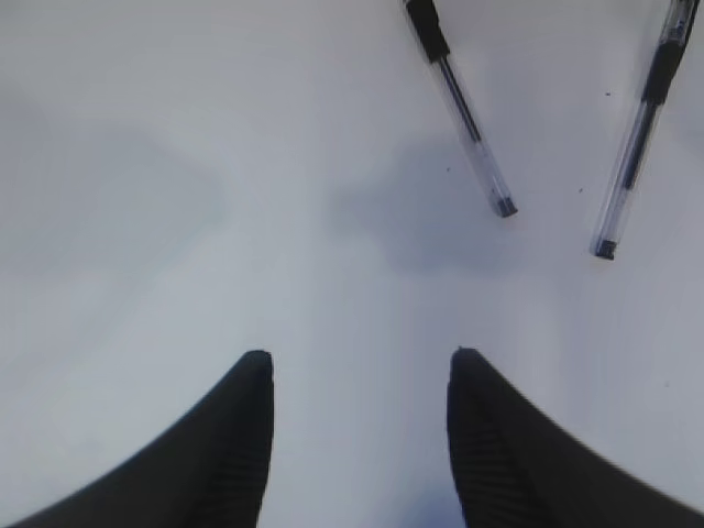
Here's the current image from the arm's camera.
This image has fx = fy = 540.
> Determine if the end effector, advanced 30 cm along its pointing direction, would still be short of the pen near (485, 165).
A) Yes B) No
B) No
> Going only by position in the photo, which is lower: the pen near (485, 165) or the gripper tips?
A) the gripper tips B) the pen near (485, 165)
A) the gripper tips
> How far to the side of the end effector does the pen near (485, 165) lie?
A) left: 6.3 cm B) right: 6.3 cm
B) right: 6.3 cm
